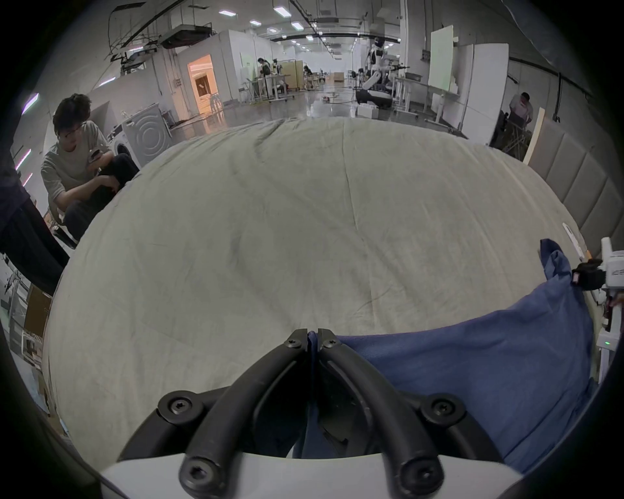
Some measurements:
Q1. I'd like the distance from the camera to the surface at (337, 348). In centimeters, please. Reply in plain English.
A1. Seen from the camera, the surface at (337, 348) lies at a depth of 8.2 centimeters.

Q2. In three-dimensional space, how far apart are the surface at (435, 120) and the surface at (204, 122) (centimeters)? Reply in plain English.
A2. The actual distance between the surface at (435, 120) and the surface at (204, 122) is close to 534.3 centimeters.

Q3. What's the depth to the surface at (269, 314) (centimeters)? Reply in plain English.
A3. In this image, the depth of the surface at (269, 314) is roughly 16.4 centimeters.

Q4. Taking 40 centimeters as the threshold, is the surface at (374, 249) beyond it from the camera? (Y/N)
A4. N.

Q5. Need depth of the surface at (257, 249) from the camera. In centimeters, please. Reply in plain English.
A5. From the viewpoint of this photo, the surface at (257, 249) is 21.1 centimeters away.

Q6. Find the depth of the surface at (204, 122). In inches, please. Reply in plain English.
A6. The z-distance from the camera to the surface at (204, 122) is 137.4 inches.

